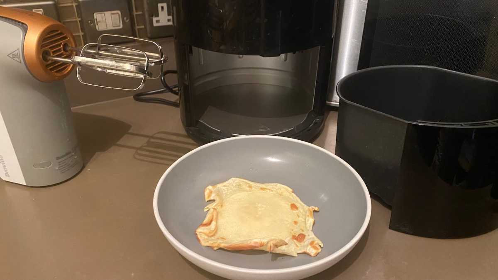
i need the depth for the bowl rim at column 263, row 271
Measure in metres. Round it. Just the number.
0.53
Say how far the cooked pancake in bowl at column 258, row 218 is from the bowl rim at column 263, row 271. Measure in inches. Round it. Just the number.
3
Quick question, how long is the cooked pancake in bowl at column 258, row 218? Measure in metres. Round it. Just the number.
0.13
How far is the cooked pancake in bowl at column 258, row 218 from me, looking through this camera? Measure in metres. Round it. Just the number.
0.61
